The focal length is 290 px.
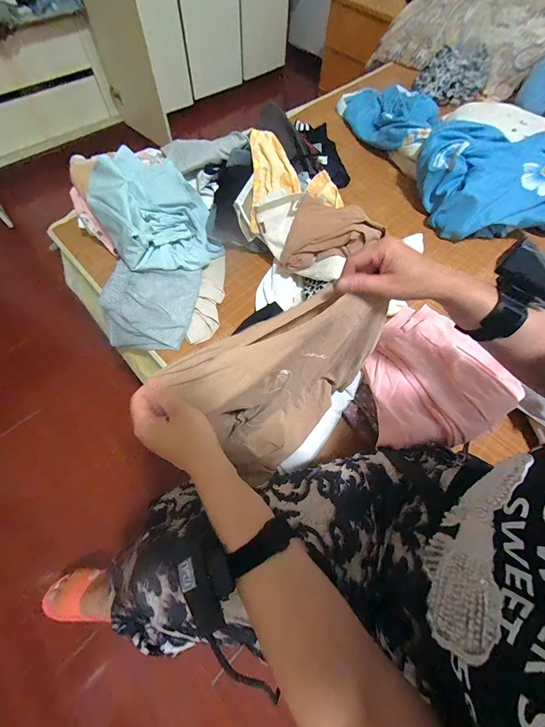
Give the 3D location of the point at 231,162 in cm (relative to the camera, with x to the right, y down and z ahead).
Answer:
(-9.0, -44.4, 63.5)

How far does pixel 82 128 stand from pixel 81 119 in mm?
49

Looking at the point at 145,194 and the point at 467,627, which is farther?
the point at 145,194

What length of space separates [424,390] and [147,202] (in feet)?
2.253

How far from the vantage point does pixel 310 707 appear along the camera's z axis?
7.93 inches

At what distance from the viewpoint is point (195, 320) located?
641mm

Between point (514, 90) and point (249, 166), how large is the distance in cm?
122.7

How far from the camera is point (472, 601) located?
0.184 meters

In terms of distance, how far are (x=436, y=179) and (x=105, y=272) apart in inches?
35.75

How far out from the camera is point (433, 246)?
0.786 meters

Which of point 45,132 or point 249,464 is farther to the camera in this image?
point 45,132

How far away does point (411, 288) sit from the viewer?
334 mm

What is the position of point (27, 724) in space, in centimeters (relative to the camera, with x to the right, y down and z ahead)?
(-60.7, 89.3, 71.1)

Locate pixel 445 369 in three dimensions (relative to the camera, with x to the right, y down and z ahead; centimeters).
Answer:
(29.6, 1.0, 49.2)

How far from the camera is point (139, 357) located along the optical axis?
0.713 meters

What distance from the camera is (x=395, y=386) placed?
486 mm

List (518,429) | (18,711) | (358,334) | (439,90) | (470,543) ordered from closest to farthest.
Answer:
1. (470,543)
2. (358,334)
3. (518,429)
4. (18,711)
5. (439,90)

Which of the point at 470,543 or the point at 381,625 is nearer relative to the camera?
the point at 470,543

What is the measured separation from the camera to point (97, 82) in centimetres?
138.1

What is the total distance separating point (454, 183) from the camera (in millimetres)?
749

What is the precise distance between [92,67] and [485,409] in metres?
2.069

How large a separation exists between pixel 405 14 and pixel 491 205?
3.661ft

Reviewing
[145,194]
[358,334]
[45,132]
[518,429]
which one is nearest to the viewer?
[358,334]
